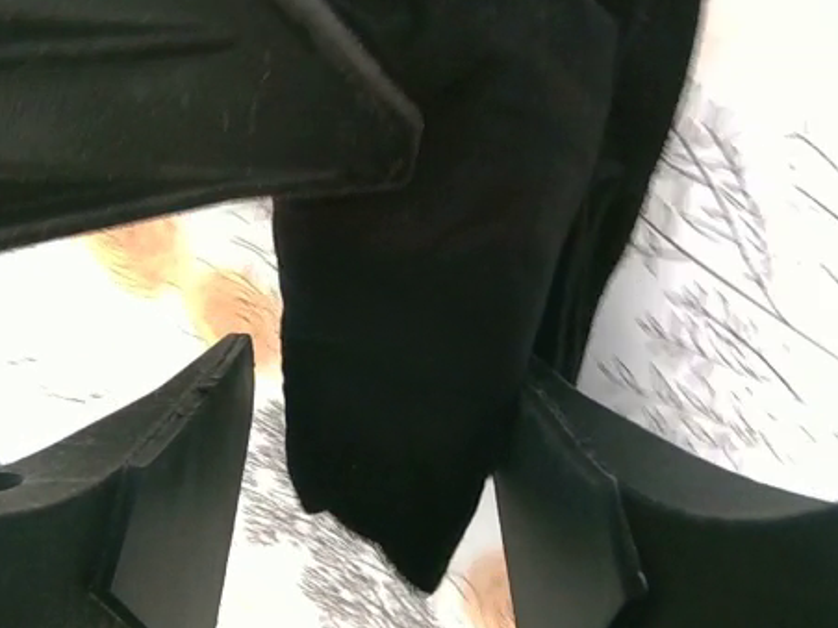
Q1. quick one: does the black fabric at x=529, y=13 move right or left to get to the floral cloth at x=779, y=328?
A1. right

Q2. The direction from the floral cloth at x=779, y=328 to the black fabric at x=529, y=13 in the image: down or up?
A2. up

